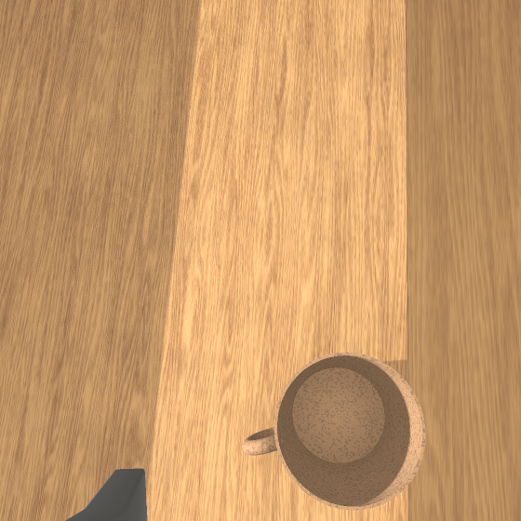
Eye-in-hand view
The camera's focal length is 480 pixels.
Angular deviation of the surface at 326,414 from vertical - 90°
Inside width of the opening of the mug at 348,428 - 0.09 meters
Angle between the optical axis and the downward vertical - 15°
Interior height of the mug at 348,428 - 0.12 meters
